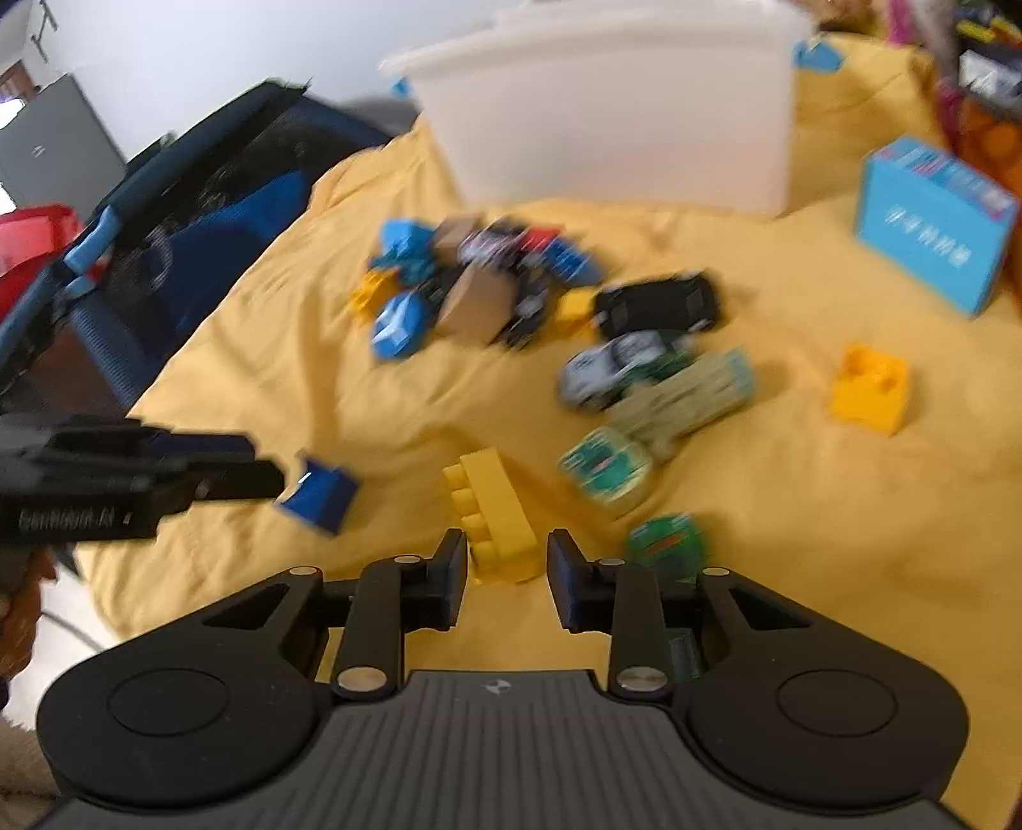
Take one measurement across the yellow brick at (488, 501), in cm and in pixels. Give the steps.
Physical span ≈ 4.2 cm
Endpoints: (472, 453), (516, 581)
Apparent span = √((516 - 472)² + (581 - 453)²) = 135 px
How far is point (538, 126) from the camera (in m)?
0.249
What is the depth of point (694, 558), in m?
0.141
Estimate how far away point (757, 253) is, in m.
0.229
